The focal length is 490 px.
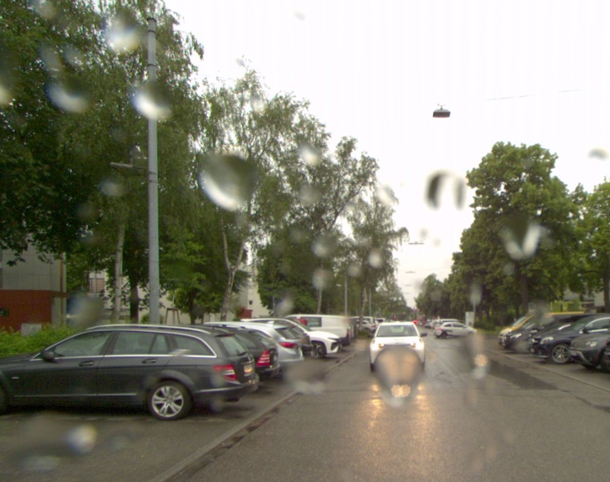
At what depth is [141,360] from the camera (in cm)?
808

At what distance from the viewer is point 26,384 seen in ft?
26.7

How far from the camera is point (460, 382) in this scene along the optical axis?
38.4 ft

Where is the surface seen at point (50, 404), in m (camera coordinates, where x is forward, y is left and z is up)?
(8.05, 3.67, -2.50)

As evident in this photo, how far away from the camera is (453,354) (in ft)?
70.0

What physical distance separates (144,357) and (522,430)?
588 centimetres

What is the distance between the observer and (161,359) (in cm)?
805

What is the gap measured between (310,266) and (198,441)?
3075 cm

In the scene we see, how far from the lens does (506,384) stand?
1136 centimetres

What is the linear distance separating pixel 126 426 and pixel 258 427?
2005 millimetres

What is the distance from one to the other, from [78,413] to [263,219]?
93.7ft

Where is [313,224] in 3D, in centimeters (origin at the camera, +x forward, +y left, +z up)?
(3643, -103, 108)

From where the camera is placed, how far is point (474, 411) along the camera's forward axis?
314 inches

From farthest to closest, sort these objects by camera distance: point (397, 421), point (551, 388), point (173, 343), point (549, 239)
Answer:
point (549, 239)
point (551, 388)
point (173, 343)
point (397, 421)

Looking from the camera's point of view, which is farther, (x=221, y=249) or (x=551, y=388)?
(x=221, y=249)

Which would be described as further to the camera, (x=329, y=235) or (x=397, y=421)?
(x=329, y=235)

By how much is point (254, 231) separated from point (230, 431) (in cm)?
2364

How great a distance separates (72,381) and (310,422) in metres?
3.59

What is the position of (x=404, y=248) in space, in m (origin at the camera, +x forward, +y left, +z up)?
(47.29, -10.00, -0.66)

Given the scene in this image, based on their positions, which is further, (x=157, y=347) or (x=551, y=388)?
(x=551, y=388)

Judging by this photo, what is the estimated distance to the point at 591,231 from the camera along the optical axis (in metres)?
31.8

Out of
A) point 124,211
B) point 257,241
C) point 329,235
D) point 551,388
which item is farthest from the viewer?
point 329,235

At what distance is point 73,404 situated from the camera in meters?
7.99
